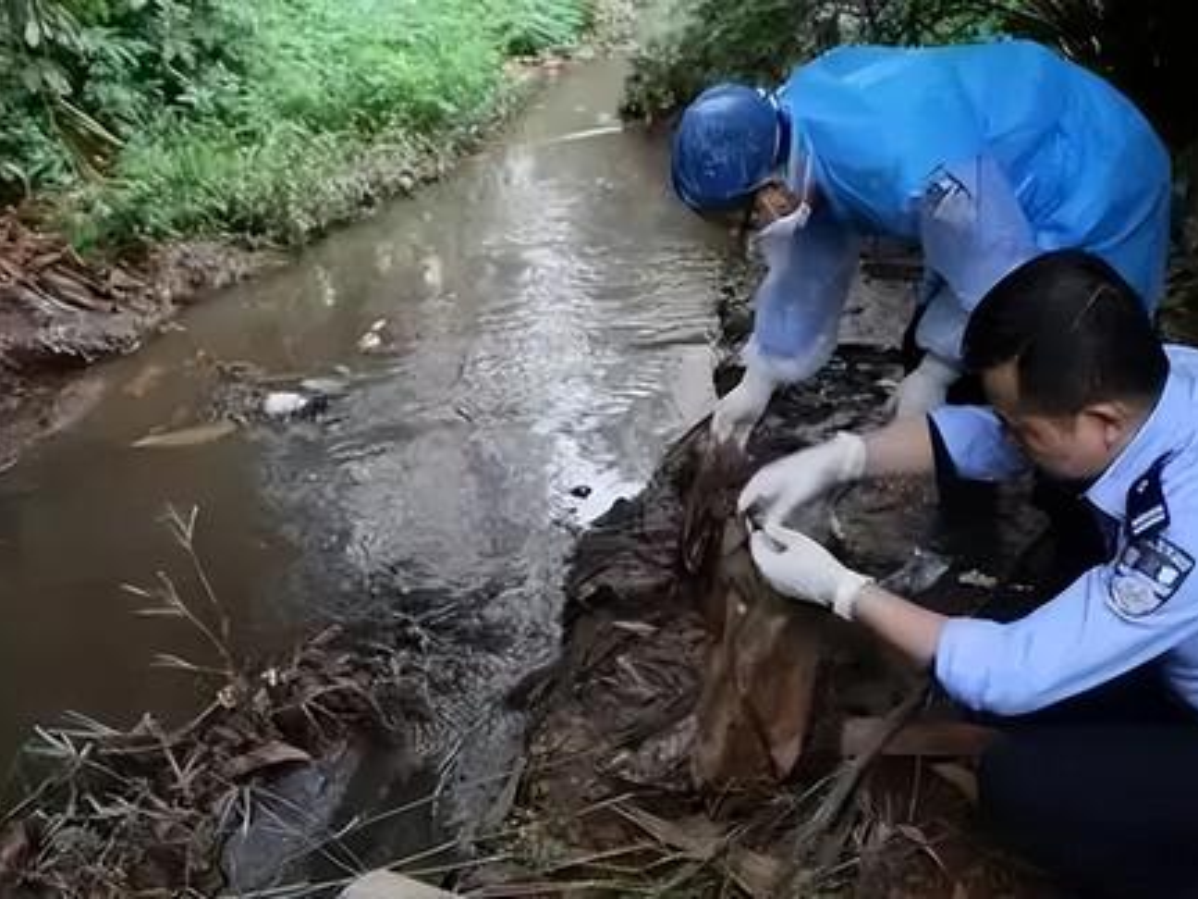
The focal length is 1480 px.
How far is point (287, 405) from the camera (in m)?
5.42
